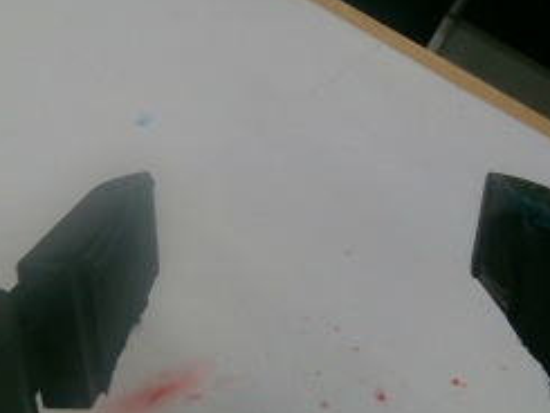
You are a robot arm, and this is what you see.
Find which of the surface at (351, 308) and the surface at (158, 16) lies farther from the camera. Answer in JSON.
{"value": "surface at (158, 16)"}
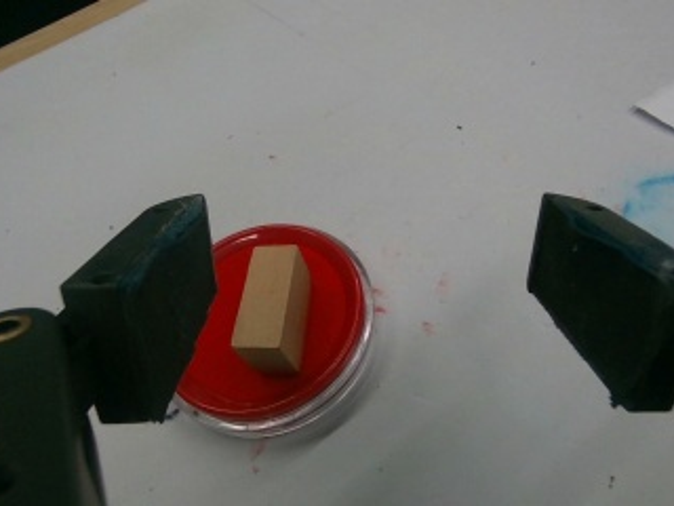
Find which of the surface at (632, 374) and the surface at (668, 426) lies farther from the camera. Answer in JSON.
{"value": "surface at (668, 426)"}
